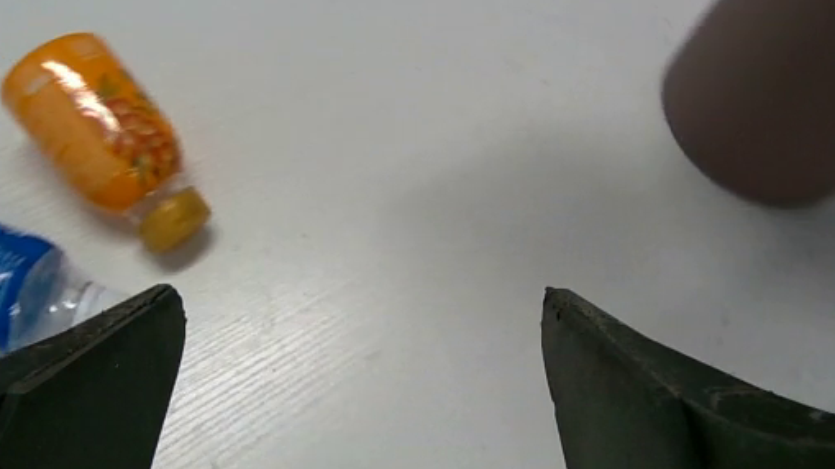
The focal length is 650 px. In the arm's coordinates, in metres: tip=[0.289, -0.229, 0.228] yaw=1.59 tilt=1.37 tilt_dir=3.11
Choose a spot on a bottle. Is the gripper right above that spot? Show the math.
Bottle: pixel (73, 95)
Going straight down, the gripper lands at: (285, 447)
Offset right in the picture ≈ -0.124 m
Offset up in the picture ≈ 0.153 m
Picture right, in the arm's axes = (cos(yaw), sin(yaw)) = (cos(1.59), sin(1.59)) = (-0.019, 1.000)
Picture up, in the arm's axes = (-sin(yaw), cos(yaw)) = (-1.000, -0.019)
Move = offset right × picture right + offset up × picture up = -0.124 × (-0.019, 1.000) + 0.153 × (-1.000, -0.019) = (-0.151, -0.127) m
New position = tip + move = (0.289, -0.229) + (-0.151, -0.127) = (0.138, -0.356) m
Distance to move = √((-0.151)² + (-0.127)²) = 0.197 m
Lined up (within 0.02 m)? 0.197 ≥ 0.02, so no
